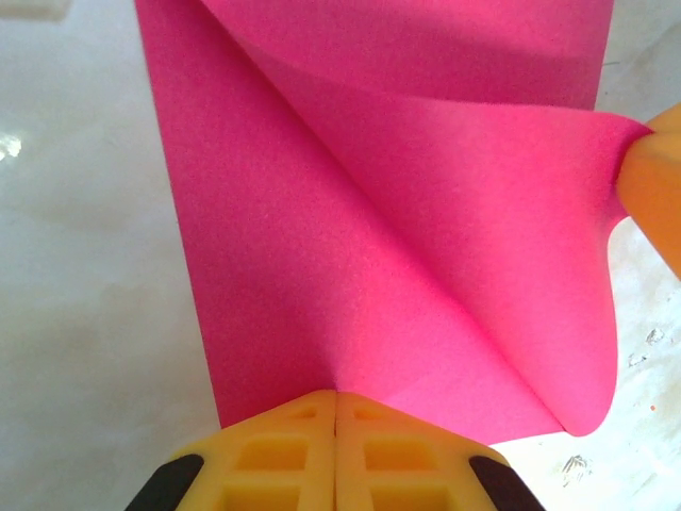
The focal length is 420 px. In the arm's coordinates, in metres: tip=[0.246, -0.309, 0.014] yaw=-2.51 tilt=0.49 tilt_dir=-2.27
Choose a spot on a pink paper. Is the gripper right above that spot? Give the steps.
Pink paper: at (398, 208)
Where the gripper would land: (333, 407)
Error right in the image ≈ 0.013 m
Error up in the image ≈ 0.045 m
Image right, in the arm's axes = (cos(yaw), sin(yaw)) = (cos(-2.51), sin(-2.51)) = (-0.807, -0.590)
Image up, in the arm's axes = (-sin(yaw), cos(yaw)) = (0.590, -0.807)
Move = error right × image right + error up × image up = 0.013 × (-0.807, -0.590) + 0.045 × (0.590, -0.807) = (0.016, -0.044) m
Goal = tip + move = (0.246, -0.309) + (0.016, -0.044) = (0.262, -0.353) m
Distance to move = √(0.016² + (-0.044)²) = 0.047 m
Lined up (within 0.02 m)? 0.047 ≥ 0.02, so no
